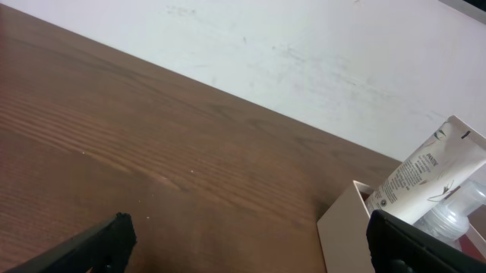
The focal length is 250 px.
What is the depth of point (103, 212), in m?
0.253
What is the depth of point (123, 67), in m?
0.517
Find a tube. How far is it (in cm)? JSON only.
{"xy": [449, 156], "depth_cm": 22.4}
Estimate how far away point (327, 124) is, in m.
0.647
